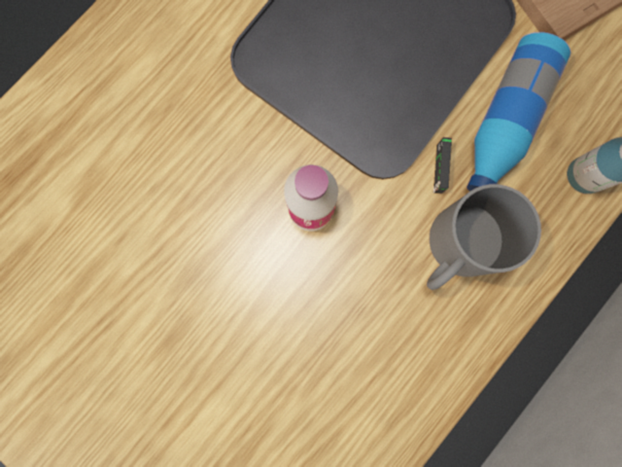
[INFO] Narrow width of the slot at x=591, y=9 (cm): 1 cm
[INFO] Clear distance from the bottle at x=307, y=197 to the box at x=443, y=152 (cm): 11 cm
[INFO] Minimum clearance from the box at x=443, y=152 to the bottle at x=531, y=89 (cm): 2 cm
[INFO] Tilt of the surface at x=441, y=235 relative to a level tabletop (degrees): 90 deg
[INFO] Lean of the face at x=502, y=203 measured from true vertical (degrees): 0 deg
